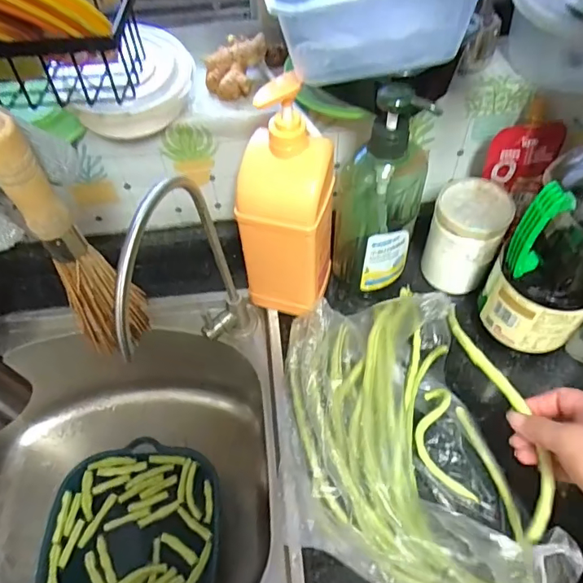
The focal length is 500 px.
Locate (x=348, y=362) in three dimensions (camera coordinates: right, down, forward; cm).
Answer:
(6.5, 8.2, 58.1)

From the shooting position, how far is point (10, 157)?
311mm

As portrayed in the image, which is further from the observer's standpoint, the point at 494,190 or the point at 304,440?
the point at 494,190

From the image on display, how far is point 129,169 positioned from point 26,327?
0.26 m

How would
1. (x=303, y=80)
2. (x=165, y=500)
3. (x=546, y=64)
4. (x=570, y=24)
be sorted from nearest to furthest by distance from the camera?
1. (x=303, y=80)
2. (x=570, y=24)
3. (x=546, y=64)
4. (x=165, y=500)

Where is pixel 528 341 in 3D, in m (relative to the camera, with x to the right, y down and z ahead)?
(0.259, 0.055, 0.549)

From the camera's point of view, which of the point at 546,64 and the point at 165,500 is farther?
the point at 165,500

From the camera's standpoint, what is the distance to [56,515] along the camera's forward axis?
628 millimetres

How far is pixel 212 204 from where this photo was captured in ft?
2.07

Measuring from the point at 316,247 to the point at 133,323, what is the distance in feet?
0.66

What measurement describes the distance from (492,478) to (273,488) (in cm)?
22.0

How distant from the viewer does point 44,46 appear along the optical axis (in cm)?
39.0

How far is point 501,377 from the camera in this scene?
43.9cm

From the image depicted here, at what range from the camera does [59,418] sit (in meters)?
0.77

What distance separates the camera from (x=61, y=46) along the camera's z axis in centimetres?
40.1

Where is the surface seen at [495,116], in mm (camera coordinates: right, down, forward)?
(230, -198, 566)

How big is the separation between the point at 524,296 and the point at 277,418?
0.29 m

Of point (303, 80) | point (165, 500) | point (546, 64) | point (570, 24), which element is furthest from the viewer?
point (165, 500)

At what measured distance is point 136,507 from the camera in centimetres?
62.7

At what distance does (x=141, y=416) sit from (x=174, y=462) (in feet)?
0.45

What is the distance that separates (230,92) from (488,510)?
500 millimetres

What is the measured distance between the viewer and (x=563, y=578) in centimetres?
42.4

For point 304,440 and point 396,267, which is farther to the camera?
point 396,267
